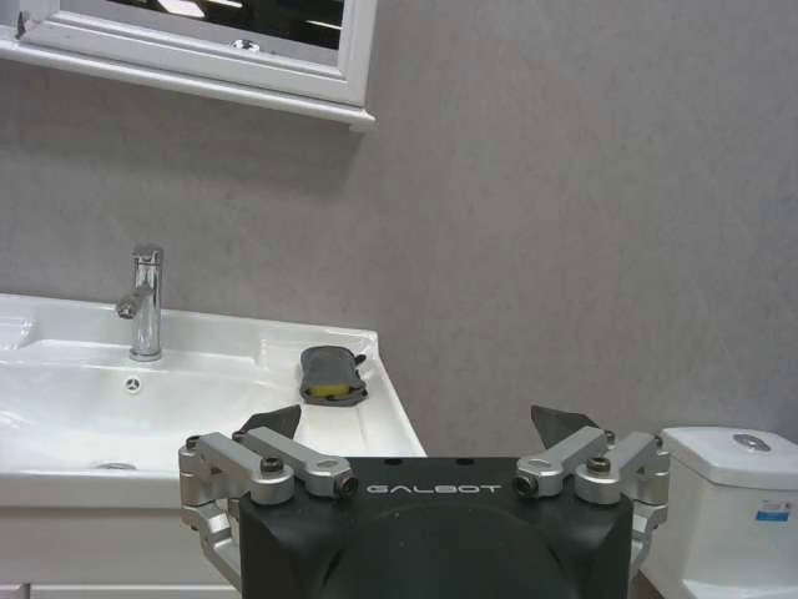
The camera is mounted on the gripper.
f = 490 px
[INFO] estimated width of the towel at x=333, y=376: 4in
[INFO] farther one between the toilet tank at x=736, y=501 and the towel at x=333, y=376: the toilet tank
